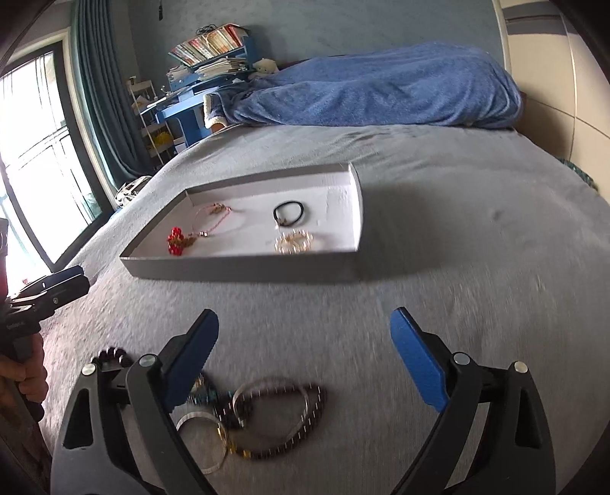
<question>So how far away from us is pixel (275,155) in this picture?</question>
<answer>53.3cm or so.</answer>
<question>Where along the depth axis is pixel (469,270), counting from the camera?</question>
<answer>Around 17.6cm.</answer>
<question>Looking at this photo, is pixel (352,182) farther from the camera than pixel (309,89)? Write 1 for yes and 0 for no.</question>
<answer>0</answer>
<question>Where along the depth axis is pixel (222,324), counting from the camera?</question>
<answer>Close to 18.5cm.</answer>
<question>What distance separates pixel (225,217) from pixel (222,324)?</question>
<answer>Around 18.8cm.</answer>
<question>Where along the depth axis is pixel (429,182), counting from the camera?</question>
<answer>About 31.8cm.</answer>
